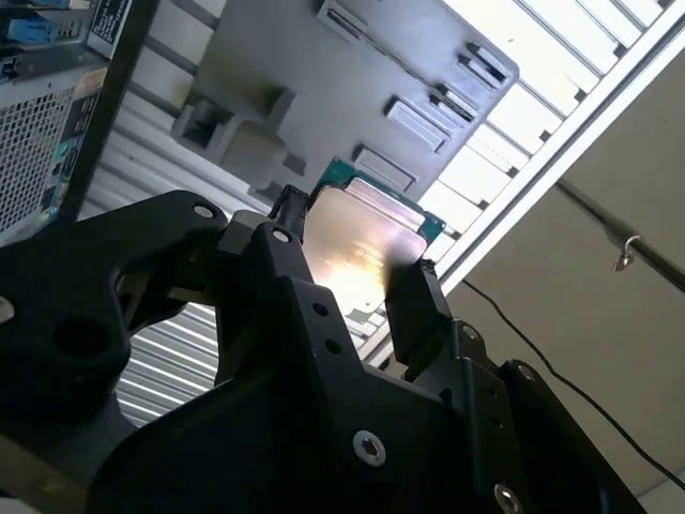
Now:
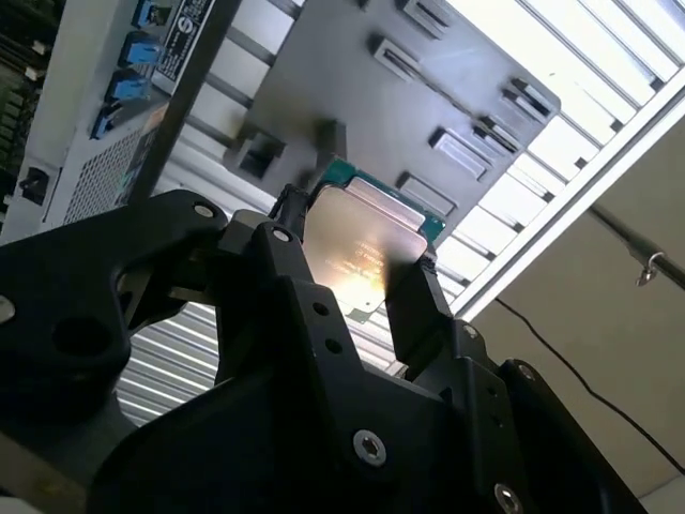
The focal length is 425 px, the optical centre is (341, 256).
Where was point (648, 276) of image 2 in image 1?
[625, 261]
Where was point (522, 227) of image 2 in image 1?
[487, 204]
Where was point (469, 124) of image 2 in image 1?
[424, 92]
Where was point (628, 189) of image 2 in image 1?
[619, 182]
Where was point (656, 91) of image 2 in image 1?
[619, 58]
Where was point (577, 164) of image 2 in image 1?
[541, 137]
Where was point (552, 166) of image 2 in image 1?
[514, 139]
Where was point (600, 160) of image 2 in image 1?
[565, 132]
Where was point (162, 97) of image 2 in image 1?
[97, 60]
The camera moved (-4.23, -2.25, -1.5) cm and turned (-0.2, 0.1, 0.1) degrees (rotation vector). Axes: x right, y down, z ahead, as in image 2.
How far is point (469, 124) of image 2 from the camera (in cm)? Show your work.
Same point in image 1: (424, 92)
Lens distortion: small
With the camera's turn undone = (424, 92) rotated by (0.2, -0.1, -0.1) degrees = (423, 90)
Parallax in x = 423 − 469 = -46 px
Pixels from centre = 423 − 341 = 82 px
Depth = (focal length × move right − pixels from centre × move ahead) / parallax = (425 × (-4.23) − 82 × (-1.5)) / (-46) = (-1797.75 − (-123)) / (-46) = -1674.75 / (-46) = 36.4 cm
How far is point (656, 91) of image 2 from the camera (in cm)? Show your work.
Same point in image 1: (619, 58)
Lens distortion: small
With the camera's turn undone = (619, 58) rotated by (0.2, -0.1, -0.1) degrees = (618, 56)
Parallax in x = 618 − 656 = -38 px
Pixels from centre = 618 − 341 = 277 px
Depth = (focal length × move right − pixels from centre × move ahead) / parallax = (425 × (-4.23) − 277 × (-1.5)) / (-38) = (-1797.75 − (-415.5)) / (-38) = -1382.25 / (-38) = 36.4 cm
